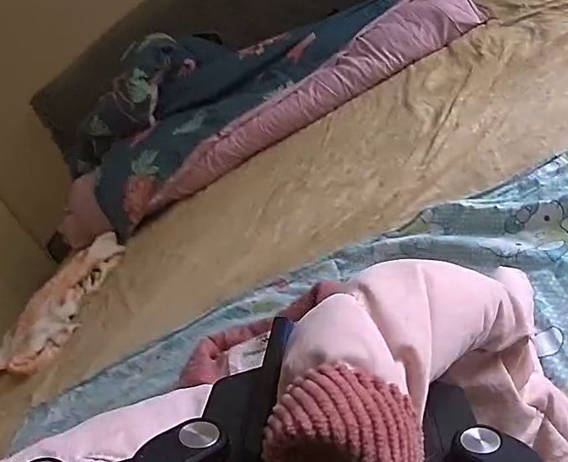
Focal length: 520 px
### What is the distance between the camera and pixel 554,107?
~64.5 centimeters

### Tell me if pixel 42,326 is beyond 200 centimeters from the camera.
no

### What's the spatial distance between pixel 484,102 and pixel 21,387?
~118.4 centimeters

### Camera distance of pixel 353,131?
~105.1 centimeters

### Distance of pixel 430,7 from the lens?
~115.1 centimeters

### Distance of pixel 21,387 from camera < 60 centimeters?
no

